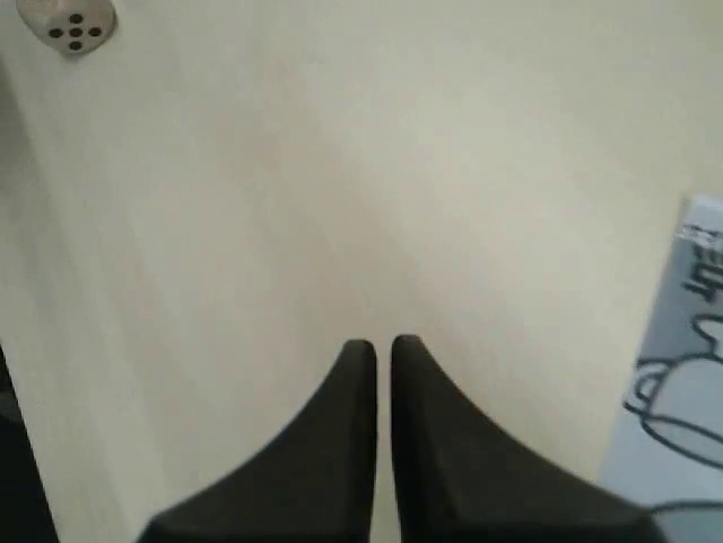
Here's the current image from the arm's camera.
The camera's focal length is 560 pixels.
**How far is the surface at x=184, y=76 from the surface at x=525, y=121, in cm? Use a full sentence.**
distance from the surface at x=184, y=76 to the surface at x=525, y=121 is roughly 14.7 centimeters

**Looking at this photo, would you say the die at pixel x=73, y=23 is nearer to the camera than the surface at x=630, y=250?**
No

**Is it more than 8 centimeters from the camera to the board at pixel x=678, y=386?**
Yes

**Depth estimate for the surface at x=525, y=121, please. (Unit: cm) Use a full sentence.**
The z-distance from the camera to the surface at x=525, y=121 is 20.1 centimeters.

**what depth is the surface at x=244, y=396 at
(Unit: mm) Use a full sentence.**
Seen from the camera, the surface at x=244, y=396 lies at a depth of 213 millimeters.

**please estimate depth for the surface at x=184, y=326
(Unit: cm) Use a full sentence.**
The distance between the lens and the surface at x=184, y=326 is 22.6 centimeters.

